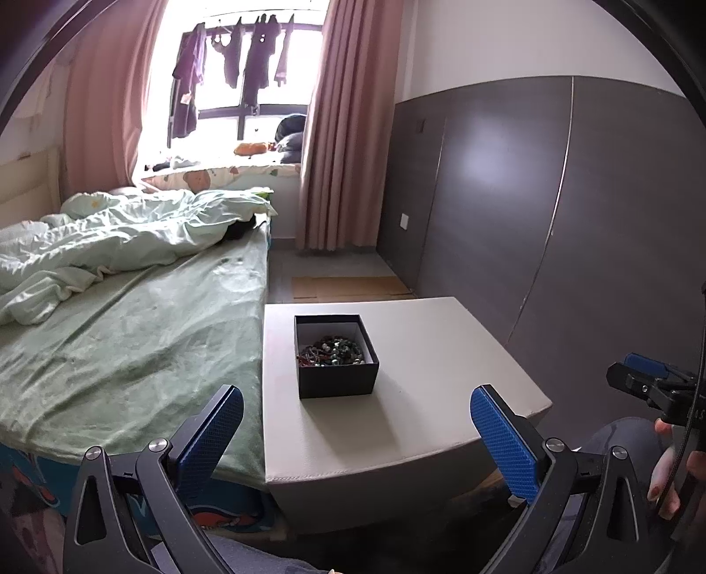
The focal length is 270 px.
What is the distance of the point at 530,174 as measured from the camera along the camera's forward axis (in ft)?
2.209

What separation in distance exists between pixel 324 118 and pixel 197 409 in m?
1.721

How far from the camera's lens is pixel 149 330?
400 mm

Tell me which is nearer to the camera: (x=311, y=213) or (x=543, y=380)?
(x=543, y=380)

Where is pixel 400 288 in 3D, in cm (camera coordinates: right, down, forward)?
(28.1, -11.6, 162.5)

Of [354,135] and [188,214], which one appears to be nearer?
[188,214]

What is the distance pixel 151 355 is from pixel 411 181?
1.555 meters

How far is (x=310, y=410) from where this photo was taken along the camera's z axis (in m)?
0.327

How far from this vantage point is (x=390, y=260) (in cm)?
185.3

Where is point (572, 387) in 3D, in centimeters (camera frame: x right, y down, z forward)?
(63.2, 23.0, 57.1)

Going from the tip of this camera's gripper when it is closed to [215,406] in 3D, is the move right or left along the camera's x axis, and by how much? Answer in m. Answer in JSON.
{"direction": "left", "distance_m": 0.051}

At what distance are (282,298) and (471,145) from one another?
3.878 ft

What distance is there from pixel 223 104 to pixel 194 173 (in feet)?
3.767

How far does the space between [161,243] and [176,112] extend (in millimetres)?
1795

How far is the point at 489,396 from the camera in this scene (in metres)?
0.094

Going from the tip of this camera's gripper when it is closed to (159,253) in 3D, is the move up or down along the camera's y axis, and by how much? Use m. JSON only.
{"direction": "up", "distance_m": 0.189}

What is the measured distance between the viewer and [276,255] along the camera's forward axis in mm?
1867

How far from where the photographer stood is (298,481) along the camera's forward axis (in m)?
0.239

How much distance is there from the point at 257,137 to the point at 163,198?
165.3 cm

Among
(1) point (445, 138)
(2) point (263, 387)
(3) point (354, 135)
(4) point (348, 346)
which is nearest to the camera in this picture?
(2) point (263, 387)

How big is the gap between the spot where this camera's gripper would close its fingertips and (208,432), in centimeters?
7.4

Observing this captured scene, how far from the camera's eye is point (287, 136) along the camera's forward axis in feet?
5.612

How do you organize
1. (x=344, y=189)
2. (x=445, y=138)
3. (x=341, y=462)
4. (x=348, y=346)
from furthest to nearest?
(x=344, y=189) → (x=445, y=138) → (x=348, y=346) → (x=341, y=462)

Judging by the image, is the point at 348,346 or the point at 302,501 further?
the point at 348,346

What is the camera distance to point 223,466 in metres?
0.236

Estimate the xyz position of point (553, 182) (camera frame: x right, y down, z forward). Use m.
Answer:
(0.604, -0.377, 0.591)

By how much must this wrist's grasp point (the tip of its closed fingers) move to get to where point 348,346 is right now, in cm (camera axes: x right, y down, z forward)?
(-0.8, 2.4, 27.7)
